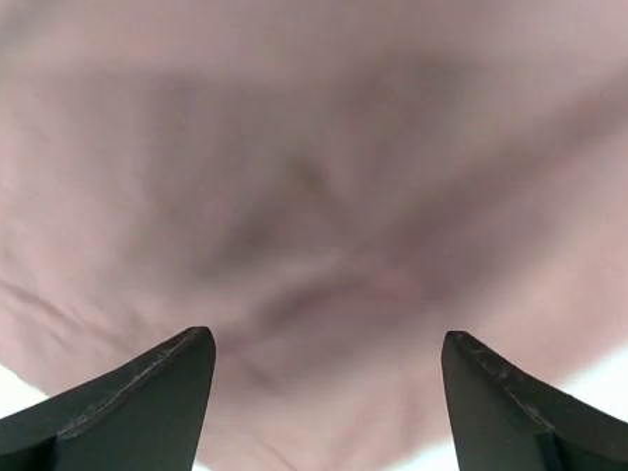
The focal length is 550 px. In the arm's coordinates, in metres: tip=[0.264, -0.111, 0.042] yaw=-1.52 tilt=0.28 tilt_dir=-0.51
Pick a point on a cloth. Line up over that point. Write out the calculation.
Cloth: pixel (342, 149)
Spot straight below the gripper: (316, 278)
Gap right in the image ≈ 0.008 m
Gap up in the image ≈ 0.044 m
Image right, in the arm's axes = (cos(yaw), sin(yaw)) = (cos(-1.52), sin(-1.52)) = (0.051, -0.999)
Image up, in the arm's axes = (-sin(yaw), cos(yaw)) = (0.999, 0.051)
Move = gap right · image right + gap up · image up = 0.008 · (0.051, -0.999) + 0.044 · (0.999, 0.051) = (0.044, -0.006) m
Goal = tip + move = (0.264, -0.111) + (0.044, -0.006) = (0.308, -0.117) m
Length of the move = √(0.044² + (-0.006)²) = 0.044 m
Lined up already (within 0.02 m)? 0.044 ≥ 0.02, so no
